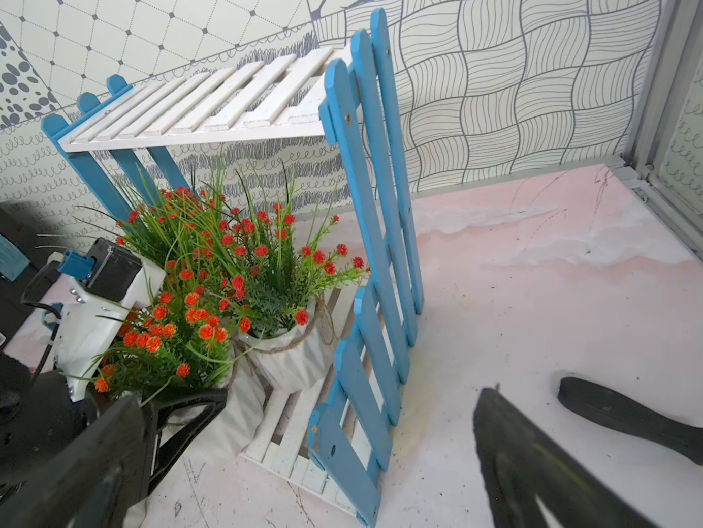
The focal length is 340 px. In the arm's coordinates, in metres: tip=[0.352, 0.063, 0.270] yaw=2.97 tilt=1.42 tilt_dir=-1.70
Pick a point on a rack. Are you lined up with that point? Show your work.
Rack: pixel (283, 88)
Spot straight below the gripper: below the picture
Error right in the picture ~ -0.004 m
Error up in the picture ~ 0.178 m
Picture right, in the arm's axes = (cos(yaw), sin(yaw)) = (cos(2.97), sin(2.97)) = (-0.985, 0.171)
Picture up, in the arm's axes = (-sin(yaw), cos(yaw)) = (-0.171, -0.985)
Move = error right * picture right + error up * picture up = -0.004 * (-0.985, 0.171) + 0.178 * (-0.171, -0.985) = (-0.026, -0.176) m
Target = tip + move = (0.352, 0.063) + (-0.026, -0.176) = (0.326, -0.113) m
Distance to move = sqrt((-0.026)**2 + (-0.176)**2) = 0.178 m
Lined up (within 0.02 m)? 0.178 >= 0.02, so no
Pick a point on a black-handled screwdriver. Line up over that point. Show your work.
Black-handled screwdriver: pixel (587, 399)
Spot straight below the gripper: below the picture
Error right in the picture ~ 0.164 m
Error up in the picture ~ 0.094 m
Picture right, in the arm's axes = (cos(yaw), sin(yaw)) = (cos(2.97), sin(2.97)) = (-0.985, 0.171)
Picture up, in the arm's axes = (-sin(yaw), cos(yaw)) = (-0.171, -0.985)
Move = error right * picture right + error up * picture up = 0.164 * (-0.985, 0.171) + 0.094 * (-0.171, -0.985) = (-0.178, -0.065) m
Target = tip + move = (0.352, 0.063) + (-0.178, -0.065) = (0.174, -0.002) m
Distance to move = sqrt((-0.178)**2 + (-0.065)**2) = 0.189 m
Lined up already (within 0.02 m)? 0.189 >= 0.02, so no
